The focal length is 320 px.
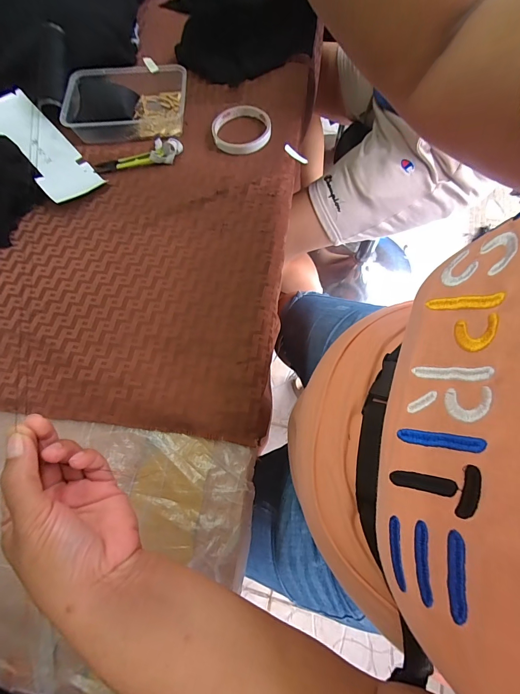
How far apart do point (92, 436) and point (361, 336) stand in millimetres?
292

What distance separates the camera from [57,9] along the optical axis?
0.474 metres

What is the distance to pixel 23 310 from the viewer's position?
1.260 ft

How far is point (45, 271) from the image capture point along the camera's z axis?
40.2 centimetres

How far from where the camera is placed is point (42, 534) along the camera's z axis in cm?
17.7

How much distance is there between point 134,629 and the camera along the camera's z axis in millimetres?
175

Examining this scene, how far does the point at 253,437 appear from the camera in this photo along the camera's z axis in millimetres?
323

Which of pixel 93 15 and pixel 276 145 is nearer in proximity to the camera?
pixel 276 145

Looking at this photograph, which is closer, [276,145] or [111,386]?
[111,386]

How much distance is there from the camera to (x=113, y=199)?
43.8cm

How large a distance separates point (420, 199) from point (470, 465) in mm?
568

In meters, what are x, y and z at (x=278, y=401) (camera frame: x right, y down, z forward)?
(0.059, 0.169, 1.003)

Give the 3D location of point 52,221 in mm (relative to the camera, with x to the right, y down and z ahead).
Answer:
(-278, -168, 430)

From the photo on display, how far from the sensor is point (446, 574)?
137 mm

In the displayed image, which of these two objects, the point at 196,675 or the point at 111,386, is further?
the point at 111,386

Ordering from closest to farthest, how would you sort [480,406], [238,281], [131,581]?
[480,406], [131,581], [238,281]

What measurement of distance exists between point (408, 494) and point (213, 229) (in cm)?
36.2

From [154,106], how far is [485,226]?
4.065ft

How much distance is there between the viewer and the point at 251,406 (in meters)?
0.328

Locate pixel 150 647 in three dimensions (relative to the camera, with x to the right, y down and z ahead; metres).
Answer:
(-0.059, 0.162, 0.172)

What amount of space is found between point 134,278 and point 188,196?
136 mm

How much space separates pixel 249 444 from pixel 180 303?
181mm

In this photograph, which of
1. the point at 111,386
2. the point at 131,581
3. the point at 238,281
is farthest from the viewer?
the point at 238,281
